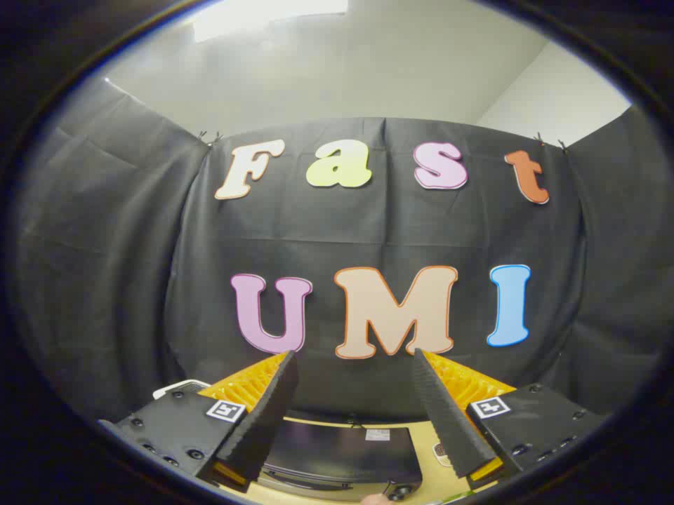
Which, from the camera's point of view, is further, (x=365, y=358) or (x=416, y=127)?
(x=416, y=127)

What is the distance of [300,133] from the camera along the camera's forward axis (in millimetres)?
854

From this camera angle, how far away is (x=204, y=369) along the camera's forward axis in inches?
26.27

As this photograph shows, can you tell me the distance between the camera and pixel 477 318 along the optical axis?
595 millimetres

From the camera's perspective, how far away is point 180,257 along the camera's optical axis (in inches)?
30.15

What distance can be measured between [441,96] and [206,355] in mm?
2134

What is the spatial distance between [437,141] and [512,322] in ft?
2.717

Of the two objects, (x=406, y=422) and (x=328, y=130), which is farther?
(x=328, y=130)

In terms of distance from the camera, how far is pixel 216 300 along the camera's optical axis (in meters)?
0.728

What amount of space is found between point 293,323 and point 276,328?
6.4cm

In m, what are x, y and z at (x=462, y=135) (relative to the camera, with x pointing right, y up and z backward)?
(0.512, 0.584, -0.748)

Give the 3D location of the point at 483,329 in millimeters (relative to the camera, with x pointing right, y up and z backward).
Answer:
(458, -277, -582)

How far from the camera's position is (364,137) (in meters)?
0.801

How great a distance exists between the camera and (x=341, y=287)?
0.671 m

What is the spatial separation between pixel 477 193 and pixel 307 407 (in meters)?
1.042

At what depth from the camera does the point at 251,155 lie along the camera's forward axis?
86.0cm

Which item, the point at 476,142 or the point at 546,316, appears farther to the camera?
the point at 476,142
